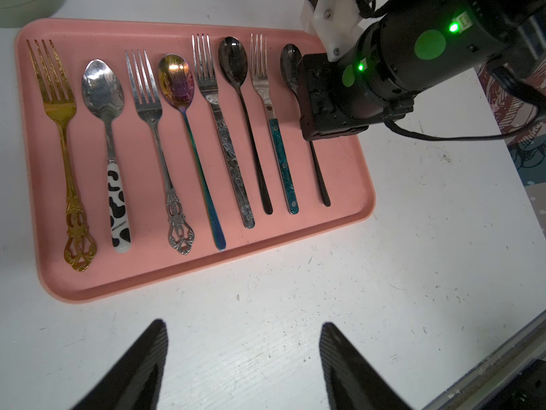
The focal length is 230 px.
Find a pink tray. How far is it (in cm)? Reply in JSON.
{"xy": [86, 40], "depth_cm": 25.2}
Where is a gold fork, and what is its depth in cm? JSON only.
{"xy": [59, 106], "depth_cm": 22.9}
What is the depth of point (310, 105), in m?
0.20
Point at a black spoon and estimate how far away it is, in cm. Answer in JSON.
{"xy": [291, 56], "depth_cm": 30.2}
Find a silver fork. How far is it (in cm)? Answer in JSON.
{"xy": [205, 71], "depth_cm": 28.8}
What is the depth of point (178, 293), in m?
0.23
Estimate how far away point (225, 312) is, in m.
0.24
